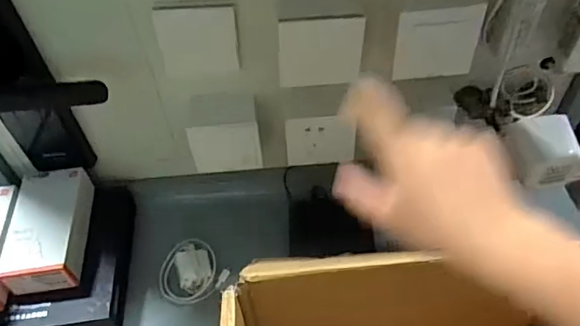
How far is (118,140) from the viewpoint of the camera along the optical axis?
0.71 metres

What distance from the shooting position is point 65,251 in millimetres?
588

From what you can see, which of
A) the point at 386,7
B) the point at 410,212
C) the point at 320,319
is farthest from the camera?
the point at 320,319

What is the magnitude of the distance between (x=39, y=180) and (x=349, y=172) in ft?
1.59

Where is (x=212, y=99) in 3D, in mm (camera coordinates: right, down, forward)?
(-100, -82, 629)

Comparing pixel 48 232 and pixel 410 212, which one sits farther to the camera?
pixel 48 232

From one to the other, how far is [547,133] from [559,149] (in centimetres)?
2.5

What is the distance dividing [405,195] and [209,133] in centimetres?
34.8

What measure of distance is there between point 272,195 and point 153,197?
0.19 meters

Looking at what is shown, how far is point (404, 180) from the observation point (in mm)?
315

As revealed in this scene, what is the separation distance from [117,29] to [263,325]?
419 mm

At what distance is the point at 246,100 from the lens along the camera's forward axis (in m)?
0.64

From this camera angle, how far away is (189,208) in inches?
30.53

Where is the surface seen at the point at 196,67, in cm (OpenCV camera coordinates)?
(-11.7, -11.9, 60.5)

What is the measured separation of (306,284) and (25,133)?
40.8 centimetres

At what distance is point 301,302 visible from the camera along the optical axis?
0.60 m

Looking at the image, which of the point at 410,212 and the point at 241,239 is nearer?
the point at 410,212

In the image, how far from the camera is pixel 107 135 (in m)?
0.70

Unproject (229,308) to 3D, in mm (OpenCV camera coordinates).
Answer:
(-57, 136, 455)

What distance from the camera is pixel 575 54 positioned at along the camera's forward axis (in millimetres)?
542

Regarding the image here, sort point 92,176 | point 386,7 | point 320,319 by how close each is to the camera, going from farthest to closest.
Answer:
point 92,176 → point 320,319 → point 386,7

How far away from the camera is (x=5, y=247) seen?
0.60m
